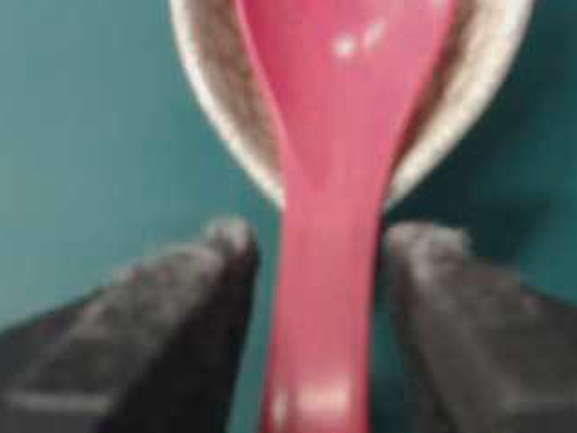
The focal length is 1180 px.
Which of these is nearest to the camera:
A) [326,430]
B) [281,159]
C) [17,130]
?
[326,430]

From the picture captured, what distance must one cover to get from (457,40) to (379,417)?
6.4cm

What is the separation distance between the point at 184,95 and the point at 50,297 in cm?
4.5

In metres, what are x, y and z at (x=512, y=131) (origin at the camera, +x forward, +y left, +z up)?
(0.211, -0.040, 0.015)

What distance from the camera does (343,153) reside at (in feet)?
0.591

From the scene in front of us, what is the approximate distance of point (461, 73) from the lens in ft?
0.627

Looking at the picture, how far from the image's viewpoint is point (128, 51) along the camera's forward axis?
0.722 feet

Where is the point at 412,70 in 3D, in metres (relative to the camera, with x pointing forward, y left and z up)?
(0.188, -0.020, 0.023)

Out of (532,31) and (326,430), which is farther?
(532,31)

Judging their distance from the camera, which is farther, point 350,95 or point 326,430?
point 350,95

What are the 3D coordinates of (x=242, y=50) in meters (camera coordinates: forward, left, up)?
(0.198, 0.008, 0.028)

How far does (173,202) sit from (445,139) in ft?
0.164

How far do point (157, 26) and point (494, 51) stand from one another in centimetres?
6.8

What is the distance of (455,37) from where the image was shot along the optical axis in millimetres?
198

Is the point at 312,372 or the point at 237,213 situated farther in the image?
the point at 237,213

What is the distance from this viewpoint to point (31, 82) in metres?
0.217

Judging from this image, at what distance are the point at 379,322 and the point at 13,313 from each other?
0.060 m

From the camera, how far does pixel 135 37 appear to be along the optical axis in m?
0.221

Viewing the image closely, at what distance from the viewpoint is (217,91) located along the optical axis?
0.187m

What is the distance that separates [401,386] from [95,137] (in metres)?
0.070

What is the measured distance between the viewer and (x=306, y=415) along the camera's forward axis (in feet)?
0.519

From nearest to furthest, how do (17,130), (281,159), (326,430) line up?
1. (326,430)
2. (281,159)
3. (17,130)

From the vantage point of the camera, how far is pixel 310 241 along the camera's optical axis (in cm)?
17.1
